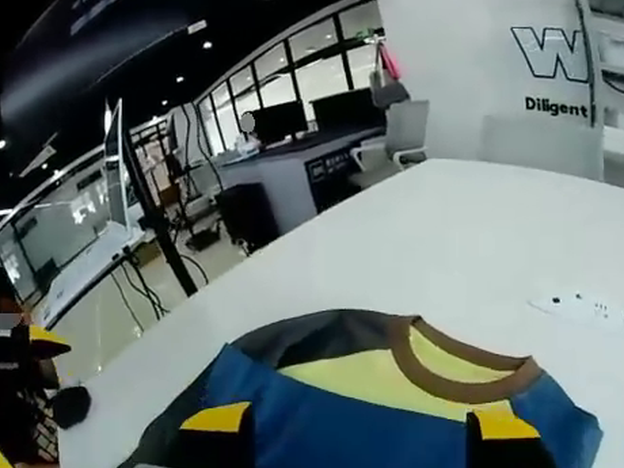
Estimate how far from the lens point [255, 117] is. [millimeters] Close to 2497 mm.
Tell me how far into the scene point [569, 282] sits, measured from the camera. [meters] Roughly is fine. Depth: 0.24 m.
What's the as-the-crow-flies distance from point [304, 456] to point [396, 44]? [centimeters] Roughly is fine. Close to 276 cm.
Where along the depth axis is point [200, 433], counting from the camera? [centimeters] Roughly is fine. Depth: 7 cm.
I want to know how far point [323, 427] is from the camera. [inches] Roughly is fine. About 7 in from the camera.
